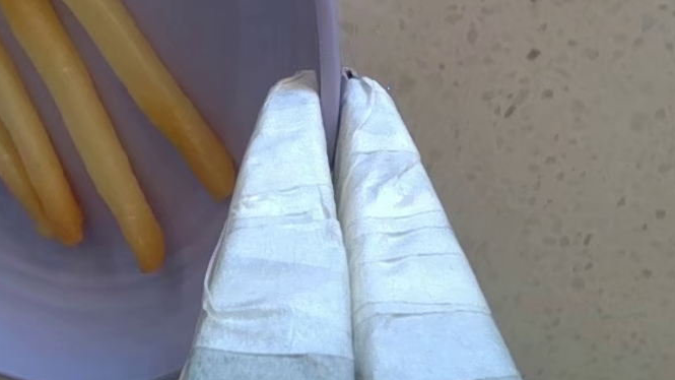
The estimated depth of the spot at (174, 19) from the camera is 16.7 cm.
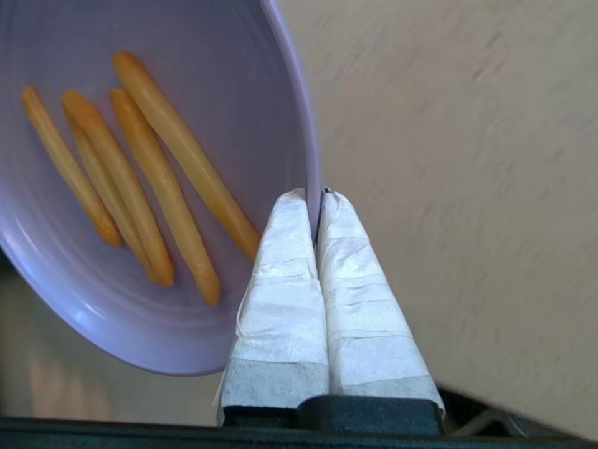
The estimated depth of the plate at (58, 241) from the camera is 20.1 cm.
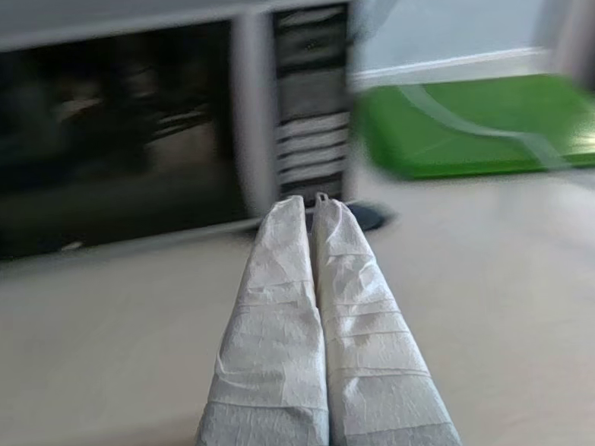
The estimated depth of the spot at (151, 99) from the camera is 48.4 cm.
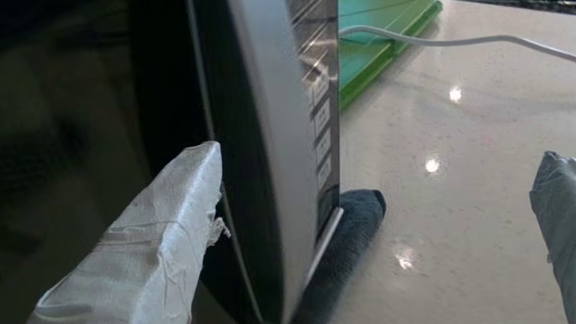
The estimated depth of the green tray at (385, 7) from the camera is 71.9 cm.
